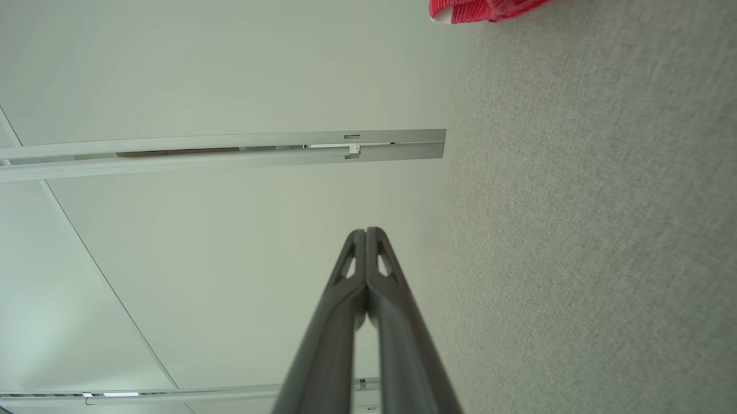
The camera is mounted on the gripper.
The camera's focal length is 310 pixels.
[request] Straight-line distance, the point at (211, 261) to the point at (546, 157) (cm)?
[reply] 91.3 cm
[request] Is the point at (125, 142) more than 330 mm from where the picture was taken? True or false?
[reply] true
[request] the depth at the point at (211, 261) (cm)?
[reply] 88.4 cm
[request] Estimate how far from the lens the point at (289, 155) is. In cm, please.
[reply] 73.7 cm
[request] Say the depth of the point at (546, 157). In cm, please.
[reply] 20.0 cm
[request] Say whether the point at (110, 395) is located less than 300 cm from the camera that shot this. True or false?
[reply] true
